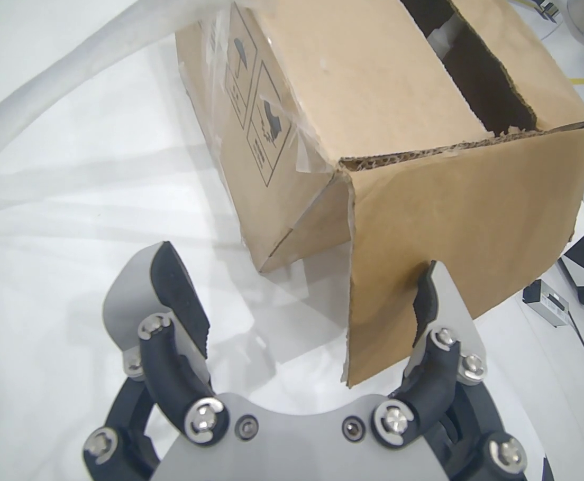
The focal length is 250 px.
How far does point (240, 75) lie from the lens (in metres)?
0.130

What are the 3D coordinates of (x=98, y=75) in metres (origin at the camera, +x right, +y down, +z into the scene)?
(-0.192, -0.163, 0.247)

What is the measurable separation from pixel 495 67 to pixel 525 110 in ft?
0.137

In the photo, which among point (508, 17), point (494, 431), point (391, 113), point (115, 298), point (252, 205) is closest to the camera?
point (494, 431)

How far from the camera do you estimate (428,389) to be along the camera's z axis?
0.065 meters

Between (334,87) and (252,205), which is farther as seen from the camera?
(252,205)

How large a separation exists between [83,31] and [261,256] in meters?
0.312

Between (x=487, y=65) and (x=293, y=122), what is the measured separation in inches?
7.97

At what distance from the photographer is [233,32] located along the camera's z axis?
0.399ft

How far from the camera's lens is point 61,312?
0.583ft

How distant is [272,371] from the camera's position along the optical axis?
0.675 feet

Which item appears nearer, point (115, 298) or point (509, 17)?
point (115, 298)

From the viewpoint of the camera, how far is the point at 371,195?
0.301 feet

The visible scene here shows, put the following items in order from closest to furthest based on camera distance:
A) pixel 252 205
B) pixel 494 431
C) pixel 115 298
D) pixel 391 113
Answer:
pixel 494 431 → pixel 115 298 → pixel 391 113 → pixel 252 205

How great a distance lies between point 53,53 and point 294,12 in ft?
0.937

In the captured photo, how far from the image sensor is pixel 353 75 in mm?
108

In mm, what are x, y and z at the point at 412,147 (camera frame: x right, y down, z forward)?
(51, -39, 106)

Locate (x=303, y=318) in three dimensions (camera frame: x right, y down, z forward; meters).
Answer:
(0.011, 0.071, 0.228)

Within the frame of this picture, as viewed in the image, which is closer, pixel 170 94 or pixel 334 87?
pixel 334 87

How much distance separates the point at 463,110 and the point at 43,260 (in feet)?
0.973

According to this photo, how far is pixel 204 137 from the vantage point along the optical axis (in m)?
0.259

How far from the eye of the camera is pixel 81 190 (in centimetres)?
20.9

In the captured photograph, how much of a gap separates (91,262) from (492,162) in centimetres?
27.1
